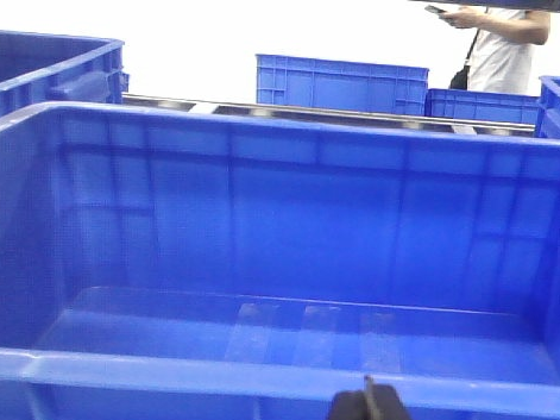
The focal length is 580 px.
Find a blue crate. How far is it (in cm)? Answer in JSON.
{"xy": [351, 86], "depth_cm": 113.7}
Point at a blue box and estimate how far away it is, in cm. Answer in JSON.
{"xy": [457, 104], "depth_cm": 129.2}
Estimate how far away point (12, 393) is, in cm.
18.1
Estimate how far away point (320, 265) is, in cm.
47.6
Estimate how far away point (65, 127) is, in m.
0.428
